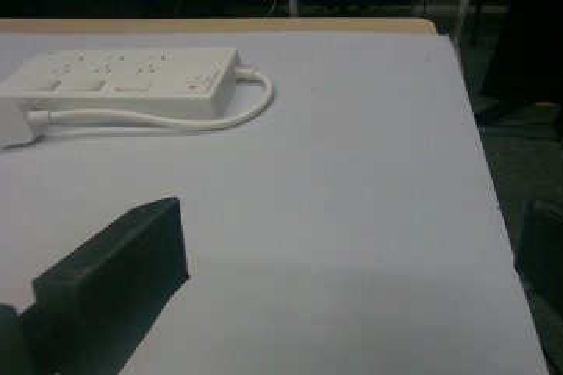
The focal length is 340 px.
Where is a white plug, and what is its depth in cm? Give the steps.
Pixel: (11, 130)
Edge pixels: (14, 102), (14, 144)
Apparent size = 144 - 102 = 42 px
True size: about 3.5 cm
Distance from the camera = focal length * true size / apparent size = 340 * 3.5 / 42 = 28.3 cm
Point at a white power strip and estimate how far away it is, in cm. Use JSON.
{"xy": [161, 88], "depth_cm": 29.3}
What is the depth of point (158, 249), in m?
0.076
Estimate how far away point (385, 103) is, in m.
0.302
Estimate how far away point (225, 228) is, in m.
0.222
